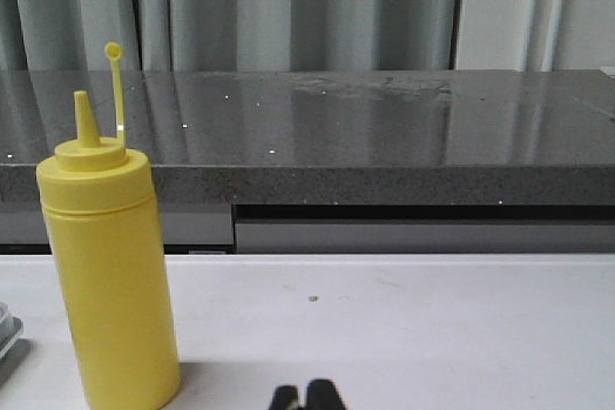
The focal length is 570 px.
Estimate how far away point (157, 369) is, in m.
0.359
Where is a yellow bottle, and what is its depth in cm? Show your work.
Pixel: (110, 271)
Endpoints: (51, 244), (161, 223)
Size in the image = sqrt((161 - 51)^2 + (244 - 223)^2) = 112 px
Real size ≈ 6.0 cm
Depth = focal length * real size / size in the image = 570 * 6.0 / 112 = 30.5 cm
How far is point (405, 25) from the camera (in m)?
1.039
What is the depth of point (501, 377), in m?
0.398
